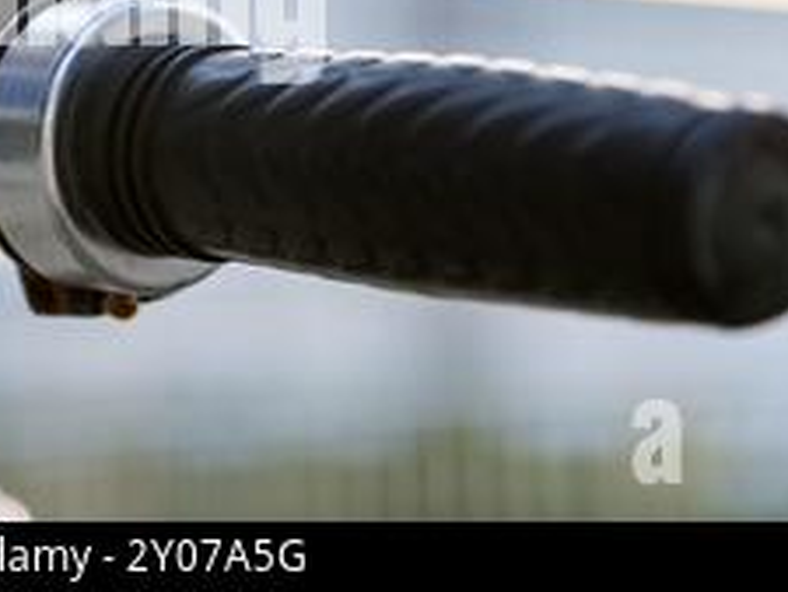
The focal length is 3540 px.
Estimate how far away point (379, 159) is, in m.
0.564
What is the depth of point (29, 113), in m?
0.667
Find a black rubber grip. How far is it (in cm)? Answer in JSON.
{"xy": [457, 180], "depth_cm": 54.6}
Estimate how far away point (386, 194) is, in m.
0.562
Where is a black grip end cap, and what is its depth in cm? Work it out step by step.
Position in the image: (754, 215)
Opposite edges: (754, 113), (754, 324)
Size in the image = 324 - 113 = 211 px
Real size ~ 3.1 cm
Distance = focal length * real size / size in the image = 3540 * 3.1 / 211 = 52.0 cm
